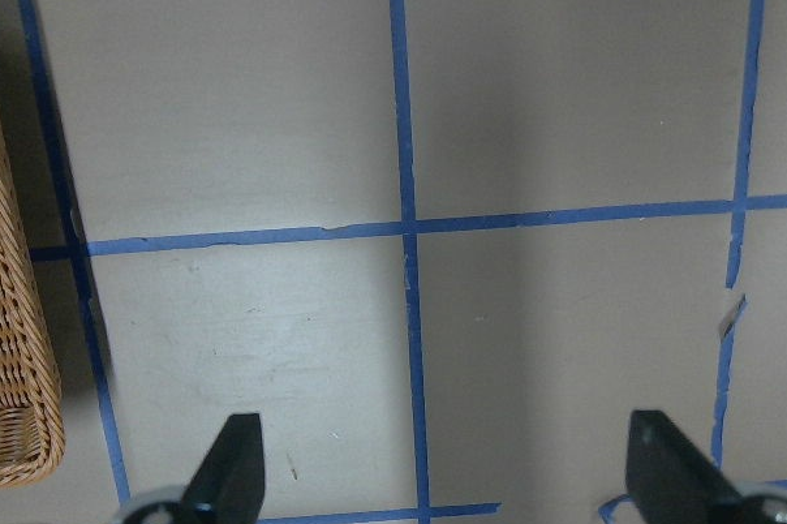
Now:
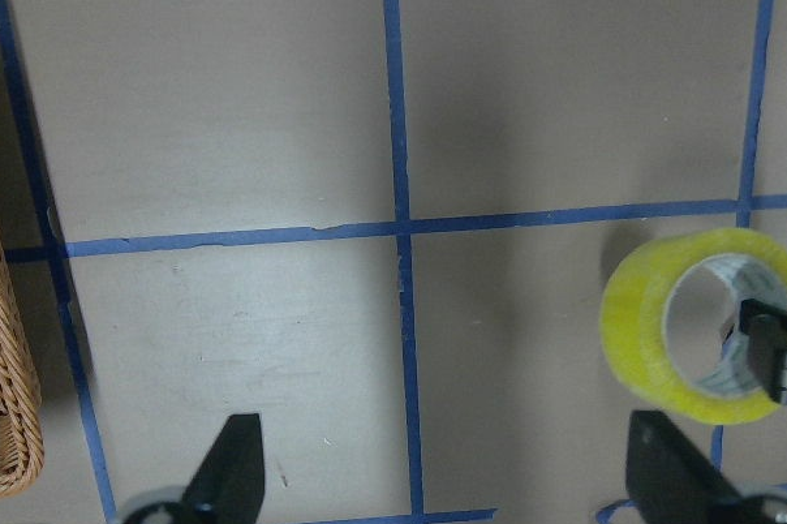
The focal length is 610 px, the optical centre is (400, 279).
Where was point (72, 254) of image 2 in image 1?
[93, 253]
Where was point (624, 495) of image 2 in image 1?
[625, 492]
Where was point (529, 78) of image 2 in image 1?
[530, 84]
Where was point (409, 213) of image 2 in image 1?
[415, 213]
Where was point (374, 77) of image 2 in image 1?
[381, 83]
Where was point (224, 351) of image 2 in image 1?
[237, 346]
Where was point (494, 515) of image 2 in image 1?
[499, 509]
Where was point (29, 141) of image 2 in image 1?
[54, 145]
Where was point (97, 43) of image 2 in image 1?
[119, 52]
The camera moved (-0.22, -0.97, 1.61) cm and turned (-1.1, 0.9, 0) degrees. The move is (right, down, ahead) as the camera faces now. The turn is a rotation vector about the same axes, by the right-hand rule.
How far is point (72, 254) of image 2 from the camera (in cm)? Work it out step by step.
In image 1: (93, 253)
Lens distortion: small
Corrected for the turn = (93, 253) rotated by (1.1, -0.9, 0) degrees = (81, 241)
Disparity in y = 241 - 254 = -13 px
Pixels from centre = 241 - 279 = -38 px
Depth = (focal length × move down - pixels from centre × move ahead) / disparity = (610 × (-0.97) - (-38) × 1.61) / (-13) = (-591.7 - (-61.18)) / (-13) = -530.52 / (-13) = 40.8 cm
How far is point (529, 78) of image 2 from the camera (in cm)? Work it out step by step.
In image 1: (530, 84)
Lens distortion: small
Corrected for the turn = (530, 84) rotated by (1.1, -0.9, 0) degrees = (521, 72)
Disparity in x = 521 - 529 = -8 px, too small to triangulate
Estimated depth ≈ 39.0 cm
